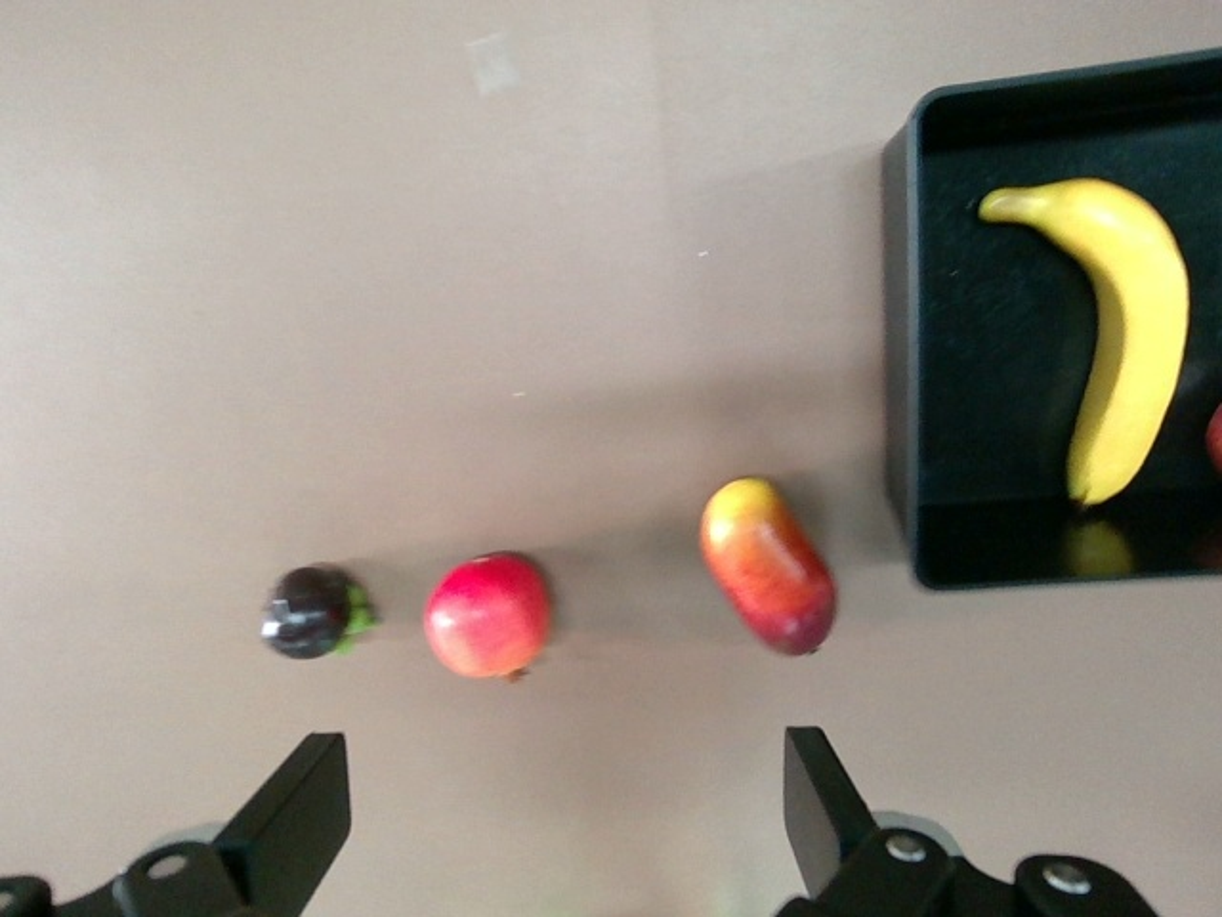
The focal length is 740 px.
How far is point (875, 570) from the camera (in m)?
0.491
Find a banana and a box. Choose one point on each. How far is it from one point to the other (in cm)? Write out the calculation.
Banana: pixel (1117, 325), depth ≈ 40.7 cm
Box: pixel (898, 383), depth ≈ 41.0 cm
Gap in the image plane ≈ 12.6 cm
Depth gap = 41.0 - 40.7 = 0.3 cm
Total distance = √(gap in the image plane² + depth gap²) = √(12.6² + 0.3²) = 12.6 cm
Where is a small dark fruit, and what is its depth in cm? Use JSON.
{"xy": [310, 612], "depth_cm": 48.3}
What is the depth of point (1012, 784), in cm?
53.4
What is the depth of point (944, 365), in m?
0.442
